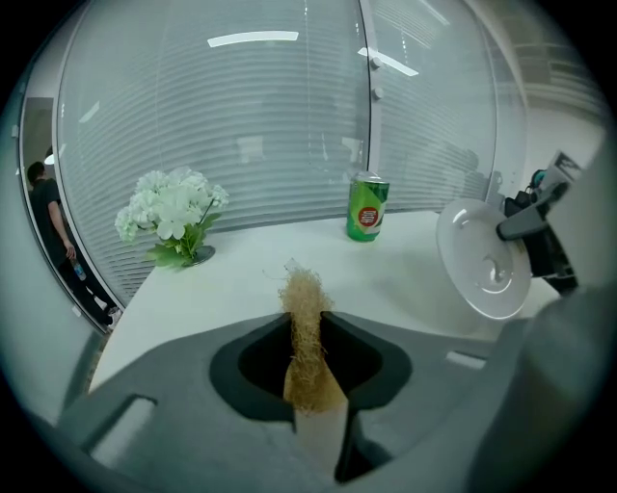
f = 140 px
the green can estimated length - 122 millimetres.
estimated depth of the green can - 215 millimetres.
